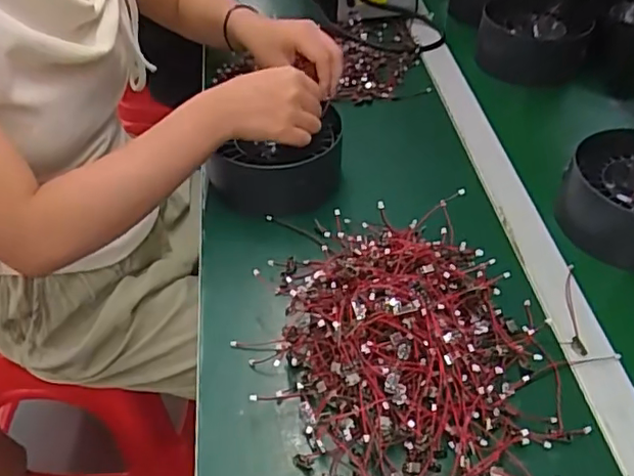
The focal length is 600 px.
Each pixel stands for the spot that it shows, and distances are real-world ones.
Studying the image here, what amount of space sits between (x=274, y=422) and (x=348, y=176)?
0.387 metres

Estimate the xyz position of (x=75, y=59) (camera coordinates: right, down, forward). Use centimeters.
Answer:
(-23.3, -17.0, 58.4)

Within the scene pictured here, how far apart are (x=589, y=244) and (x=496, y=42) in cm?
39.7

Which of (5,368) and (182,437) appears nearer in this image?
(5,368)

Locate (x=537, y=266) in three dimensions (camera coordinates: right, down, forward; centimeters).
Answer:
(22.0, 2.9, 59.7)

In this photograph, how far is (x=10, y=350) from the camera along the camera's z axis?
714 millimetres

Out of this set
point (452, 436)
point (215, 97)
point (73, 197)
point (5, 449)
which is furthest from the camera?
point (5, 449)

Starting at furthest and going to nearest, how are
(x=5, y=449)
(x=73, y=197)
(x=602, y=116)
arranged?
(x=5, y=449), (x=602, y=116), (x=73, y=197)

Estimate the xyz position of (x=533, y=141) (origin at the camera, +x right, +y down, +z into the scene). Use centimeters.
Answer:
(30.4, -13.4, 85.5)

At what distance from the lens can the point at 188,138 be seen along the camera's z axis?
0.544 meters

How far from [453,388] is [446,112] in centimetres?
45.0

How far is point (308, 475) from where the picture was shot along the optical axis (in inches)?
16.05

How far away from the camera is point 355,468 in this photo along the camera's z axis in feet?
1.339

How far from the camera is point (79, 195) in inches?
20.17

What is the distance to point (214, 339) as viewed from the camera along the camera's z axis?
19.66 inches

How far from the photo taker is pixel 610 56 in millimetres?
867

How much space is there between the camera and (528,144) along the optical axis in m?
0.862

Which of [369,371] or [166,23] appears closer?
[369,371]

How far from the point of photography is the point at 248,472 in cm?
40.9

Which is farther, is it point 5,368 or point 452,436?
point 5,368

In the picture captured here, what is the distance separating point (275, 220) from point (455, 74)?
382 mm

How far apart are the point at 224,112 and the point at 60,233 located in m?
0.184

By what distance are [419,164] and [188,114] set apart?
1.064 ft
